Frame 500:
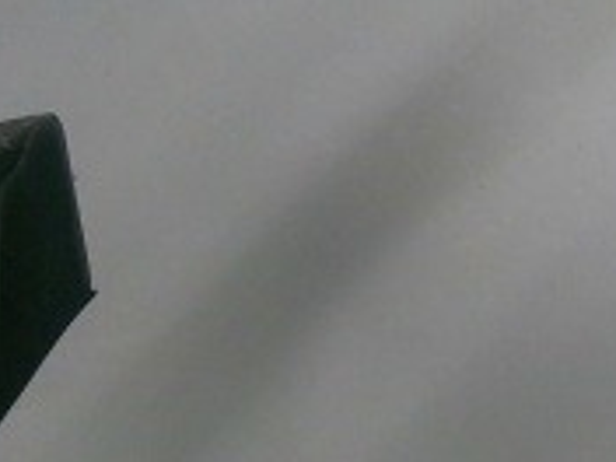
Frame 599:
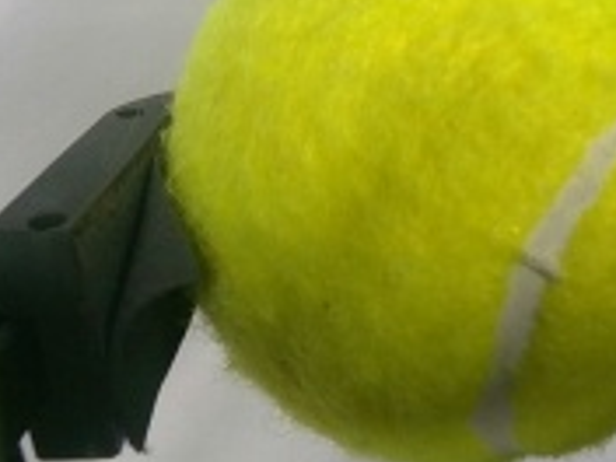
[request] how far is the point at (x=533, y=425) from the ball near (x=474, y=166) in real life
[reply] Best guess: 0.030 meters.
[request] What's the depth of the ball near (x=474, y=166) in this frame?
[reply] About 0.068 meters.
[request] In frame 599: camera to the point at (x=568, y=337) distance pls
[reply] 0.072 meters.
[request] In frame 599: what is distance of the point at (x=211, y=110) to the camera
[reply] About 0.085 meters from the camera.
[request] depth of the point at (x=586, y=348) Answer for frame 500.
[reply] It's 0.173 meters away.
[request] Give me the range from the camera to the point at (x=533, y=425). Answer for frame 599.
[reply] Estimated at 0.079 meters.
